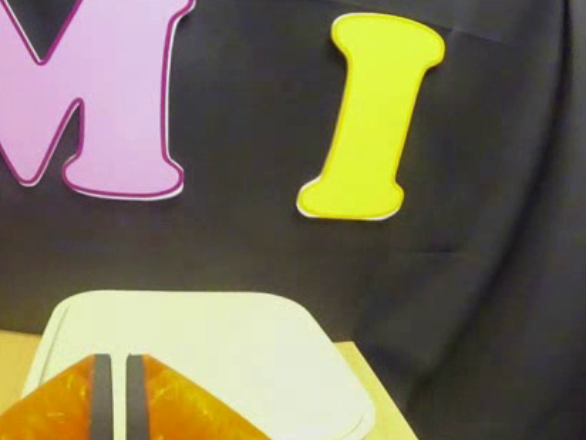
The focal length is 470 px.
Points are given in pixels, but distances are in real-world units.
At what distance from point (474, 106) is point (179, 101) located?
0.41m

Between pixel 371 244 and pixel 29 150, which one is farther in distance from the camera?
pixel 371 244

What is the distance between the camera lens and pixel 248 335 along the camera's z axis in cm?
32.2

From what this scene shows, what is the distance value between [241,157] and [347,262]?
0.24m

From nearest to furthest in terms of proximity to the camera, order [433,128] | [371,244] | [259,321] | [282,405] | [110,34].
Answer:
[282,405], [259,321], [110,34], [433,128], [371,244]

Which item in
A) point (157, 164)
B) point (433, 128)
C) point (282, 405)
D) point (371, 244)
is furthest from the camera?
point (371, 244)

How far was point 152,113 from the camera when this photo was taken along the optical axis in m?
0.48

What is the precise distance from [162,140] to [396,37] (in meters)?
0.32

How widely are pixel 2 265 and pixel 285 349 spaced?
0.45 metres

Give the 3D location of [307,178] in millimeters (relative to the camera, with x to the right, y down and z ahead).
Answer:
(20, -57, 578)

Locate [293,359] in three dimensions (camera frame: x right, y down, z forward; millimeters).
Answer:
(7, 104, 295)

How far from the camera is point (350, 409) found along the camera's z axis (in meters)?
0.25

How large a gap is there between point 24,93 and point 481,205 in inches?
26.20

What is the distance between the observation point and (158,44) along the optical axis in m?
0.44

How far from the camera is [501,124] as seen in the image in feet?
2.06

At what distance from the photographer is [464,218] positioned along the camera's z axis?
68.4cm

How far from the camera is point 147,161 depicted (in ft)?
1.67

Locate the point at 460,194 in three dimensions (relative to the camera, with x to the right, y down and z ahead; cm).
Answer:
(25.7, -3.4, 66.0)

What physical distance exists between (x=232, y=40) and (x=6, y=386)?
0.59m

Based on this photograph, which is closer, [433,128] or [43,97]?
[43,97]

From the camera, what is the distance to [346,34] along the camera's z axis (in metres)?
0.50

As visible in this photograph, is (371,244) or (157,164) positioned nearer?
(157,164)

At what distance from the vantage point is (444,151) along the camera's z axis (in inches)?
24.28
